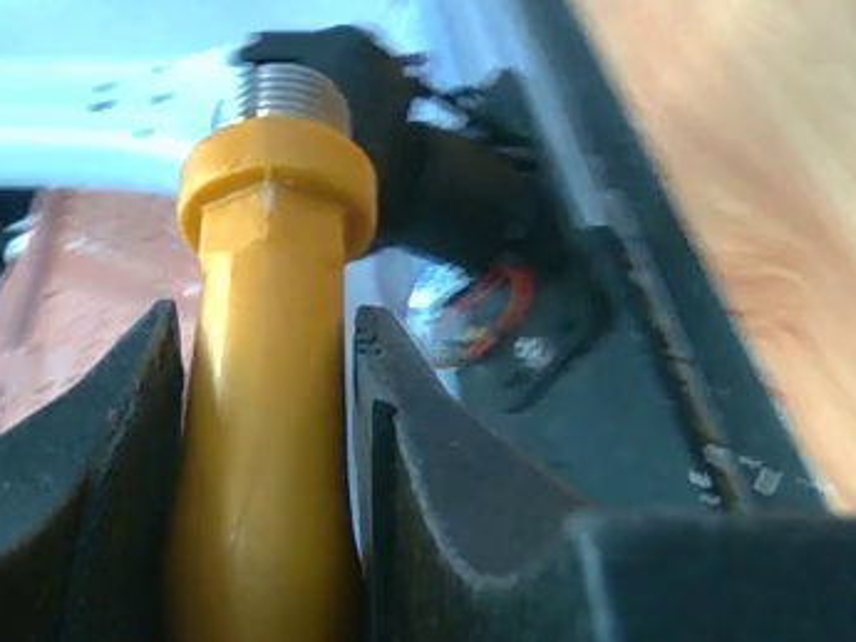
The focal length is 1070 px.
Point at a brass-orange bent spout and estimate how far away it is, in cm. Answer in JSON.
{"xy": [274, 204], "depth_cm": 13.6}
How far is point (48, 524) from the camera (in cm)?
7.3
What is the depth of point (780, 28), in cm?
39.0
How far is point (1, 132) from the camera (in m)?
0.476
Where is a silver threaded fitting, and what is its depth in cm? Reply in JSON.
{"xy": [281, 87], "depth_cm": 15.1}
